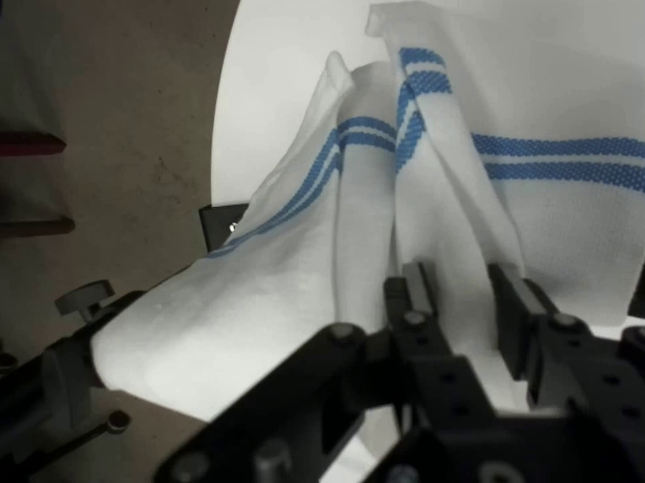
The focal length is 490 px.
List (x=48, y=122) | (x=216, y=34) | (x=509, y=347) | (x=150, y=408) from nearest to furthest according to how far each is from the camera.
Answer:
1. (x=509, y=347)
2. (x=216, y=34)
3. (x=48, y=122)
4. (x=150, y=408)

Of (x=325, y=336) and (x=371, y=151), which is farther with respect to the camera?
(x=371, y=151)

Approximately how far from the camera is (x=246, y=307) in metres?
0.181

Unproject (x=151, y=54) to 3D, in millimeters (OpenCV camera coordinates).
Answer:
(-425, -470, 1276)

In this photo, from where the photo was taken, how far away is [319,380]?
10.3 cm

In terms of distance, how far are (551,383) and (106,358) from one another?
0.176m

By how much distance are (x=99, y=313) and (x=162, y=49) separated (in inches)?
44.63

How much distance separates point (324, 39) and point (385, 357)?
13.56 inches

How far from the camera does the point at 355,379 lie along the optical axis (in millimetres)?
115

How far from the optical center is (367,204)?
7.02 inches

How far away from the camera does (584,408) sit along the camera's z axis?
0.290 feet

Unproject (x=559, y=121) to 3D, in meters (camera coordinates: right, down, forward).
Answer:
(0.086, -0.044, 0.172)

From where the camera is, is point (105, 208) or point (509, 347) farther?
point (105, 208)

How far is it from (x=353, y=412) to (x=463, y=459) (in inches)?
1.95

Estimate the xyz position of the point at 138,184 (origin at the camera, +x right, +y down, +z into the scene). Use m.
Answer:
(-0.498, -0.157, 1.394)

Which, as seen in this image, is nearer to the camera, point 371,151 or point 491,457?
point 491,457

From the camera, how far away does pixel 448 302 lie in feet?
0.501

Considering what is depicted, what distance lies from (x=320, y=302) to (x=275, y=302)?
0.054ft

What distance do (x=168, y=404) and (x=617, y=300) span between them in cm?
17.3

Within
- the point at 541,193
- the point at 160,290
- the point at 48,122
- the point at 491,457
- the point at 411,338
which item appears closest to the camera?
the point at 491,457

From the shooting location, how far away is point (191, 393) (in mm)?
195

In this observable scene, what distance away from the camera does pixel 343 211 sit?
0.180m

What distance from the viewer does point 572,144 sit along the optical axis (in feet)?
0.546
